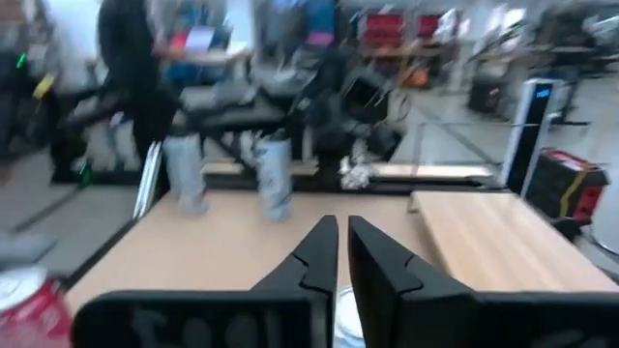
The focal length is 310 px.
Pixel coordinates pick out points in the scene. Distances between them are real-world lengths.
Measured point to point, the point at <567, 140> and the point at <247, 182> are 383.4 cm apart.
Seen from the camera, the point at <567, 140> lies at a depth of 326.6 cm.
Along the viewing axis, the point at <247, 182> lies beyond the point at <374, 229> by 61.3 cm.
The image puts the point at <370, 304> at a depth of 7.3 cm.
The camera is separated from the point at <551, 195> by 190.8 cm.
